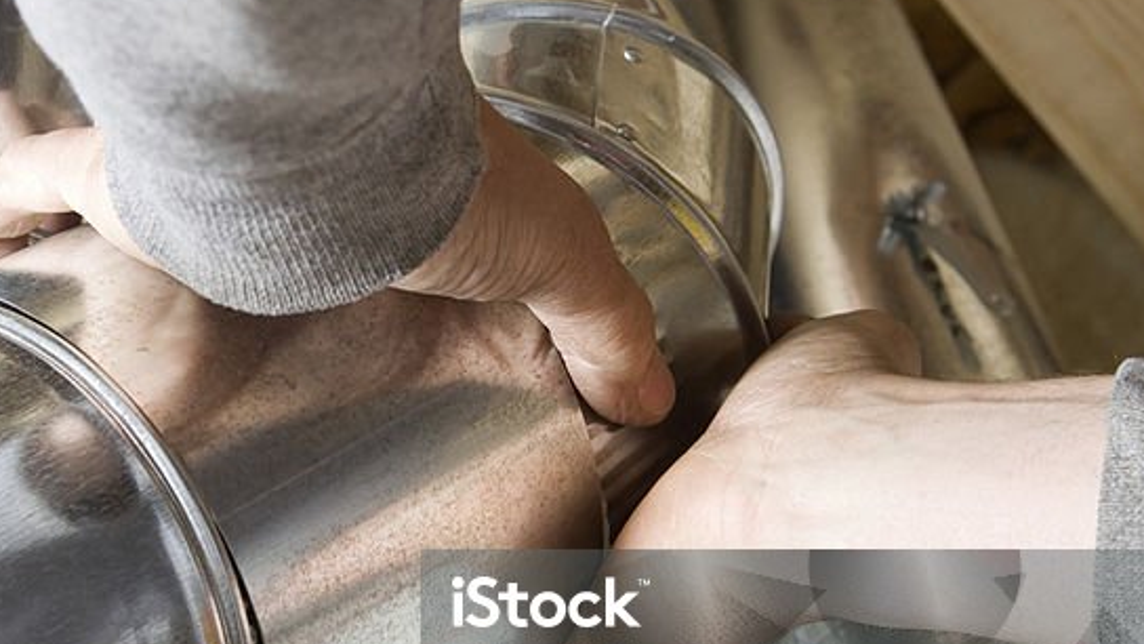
Which is further into the scene, the surface at (249, 478) or the ribbed knit cuff at (310, 205)? Answer in JSON. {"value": "surface at (249, 478)"}
How much is the distance from the surface at (594, 464) to the ribbed knit cuff at (310, 205)? Report lengths in cm. Roughly is fine. Answer in JSON. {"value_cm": 22}
camera to the surface at (5, 299) distance pls
Report lengths in cm. Roughly is fine. Answer in JSON. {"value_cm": 90}
Report the depth value at the surface at (594, 464). Report lengths in cm. Roughly is fine. Answer in JSON. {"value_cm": 96}
How far off is the surface at (737, 365) from whoever took this picture? Report lengths in cm. Roughly is fine. Answer in JSON. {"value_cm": 100}
Give me the direct distance from the surface at (5, 299) to the surface at (249, 478). Report lengths in cm. Roughly is fine. Answer in JSON. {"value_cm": 10}
